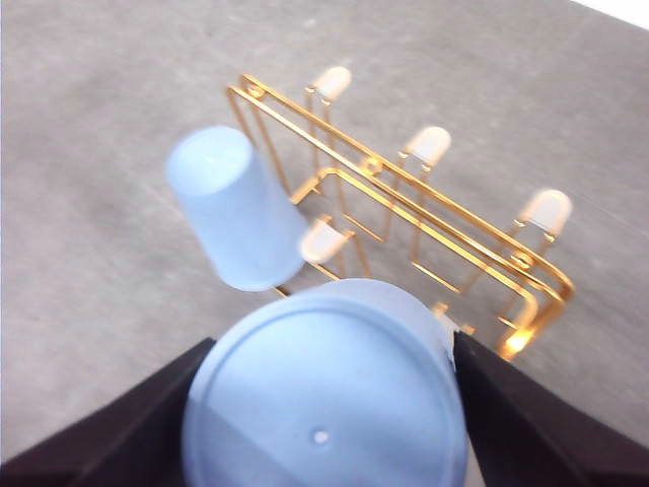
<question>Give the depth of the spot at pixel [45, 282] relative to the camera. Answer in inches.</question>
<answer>Its depth is about 17 in.</answer>
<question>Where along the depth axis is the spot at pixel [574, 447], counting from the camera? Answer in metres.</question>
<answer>Estimated at 0.07 m.</answer>
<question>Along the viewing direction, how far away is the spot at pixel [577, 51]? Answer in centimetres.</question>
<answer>Looks like 48 cm.</answer>
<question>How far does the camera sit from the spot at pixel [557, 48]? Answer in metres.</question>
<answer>Around 0.49 m.</answer>
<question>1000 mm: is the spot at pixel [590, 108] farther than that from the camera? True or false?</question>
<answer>false</answer>
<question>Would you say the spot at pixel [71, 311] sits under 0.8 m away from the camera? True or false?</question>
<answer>true</answer>
